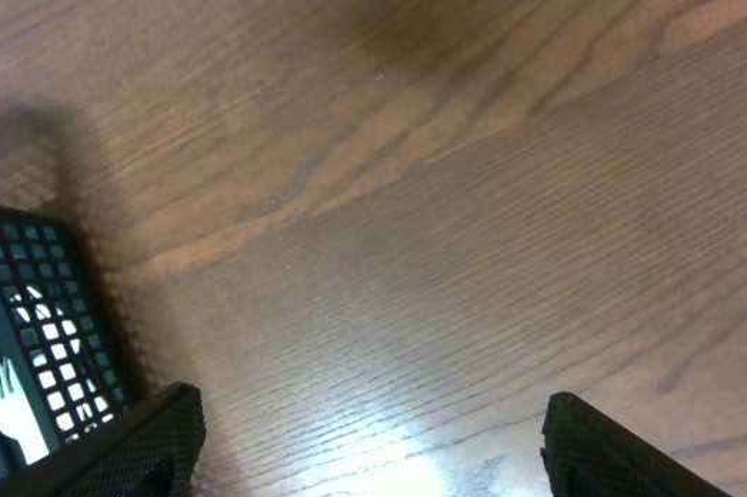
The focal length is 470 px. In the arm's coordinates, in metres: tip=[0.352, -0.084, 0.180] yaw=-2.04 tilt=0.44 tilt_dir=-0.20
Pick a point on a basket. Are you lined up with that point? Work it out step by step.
Basket: pixel (10, 306)
Where the gripper would land: (409, 309)
Gap right in the picture ≈ -0.199 m
Gap up in the picture ≈ 0.007 m
Picture right, in the arm's axes = (cos(yaw), sin(yaw)) = (cos(-2.04), sin(-2.04)) = (-0.452, -0.892)
Picture up, in the arm's axes = (-sin(yaw), cos(yaw)) = (0.892, -0.452)
Move = gap right · picture right + gap up · picture up = -0.199 · (-0.452, -0.892) + 0.007 · (0.892, -0.452) = (0.096, 0.174) m
Target = tip + move = (0.352, -0.084) + (0.096, 0.174) = (0.448, 0.090) m
Length of the move = √(0.096² + 0.174²) = 0.199 m
Lined up (within 0.02 m)? 0.199 ≥ 0.02, so no
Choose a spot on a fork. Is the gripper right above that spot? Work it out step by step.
Fork: pixel (7, 402)
Where the gripper would land: (409, 309)
Gap right in the picture ≈ -0.264 m
Gap up in the picture ≈ -0.065 m
Picture right, in the arm's axes = (cos(yaw), sin(yaw)) = (cos(-2.04), sin(-2.04)) = (-0.452, -0.892)
Picture up, in the arm's axes = (-sin(yaw), cos(yaw)) = (0.892, -0.452)
Move = gap right · picture right + gap up · picture up = -0.264 · (-0.452, -0.892) + (-0.065) · (0.892, -0.452) = (0.061, 0.265) m
Target = tip + move = (0.352, -0.084) + (0.061, 0.265) = (0.413, 0.181) m
Length of the move = √(0.061² + 0.265²) = 0.272 m
Lined up (within 0.02 m)? 0.272 ≥ 0.02, so no
